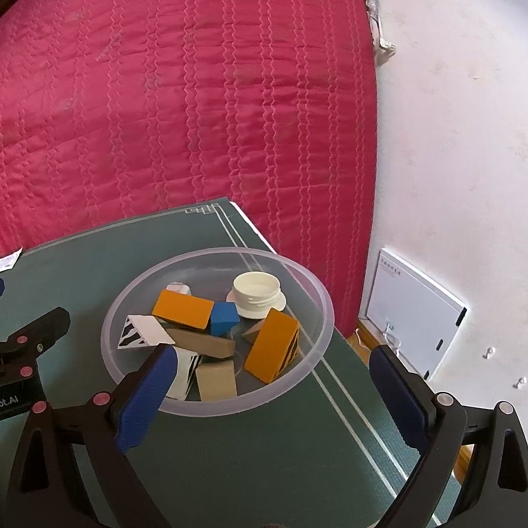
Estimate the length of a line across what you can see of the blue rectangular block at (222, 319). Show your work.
Actual size ≈ 2.8 cm
Edges: (209, 319), (239, 319)
Size in pixels = 239 - 209 = 30 px
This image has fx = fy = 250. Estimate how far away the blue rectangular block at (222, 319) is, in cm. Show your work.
Depth = focal length × actual size / size in pixels = 250 × 2.8 / 30 = 23.3 cm
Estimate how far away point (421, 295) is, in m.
0.70
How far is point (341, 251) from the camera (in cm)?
85.4
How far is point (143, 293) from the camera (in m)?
0.27
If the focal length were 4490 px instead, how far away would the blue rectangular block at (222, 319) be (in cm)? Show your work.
Depth = focal length × actual size / size in pixels = 4490 × 2.8 / 30 = 419.1 cm
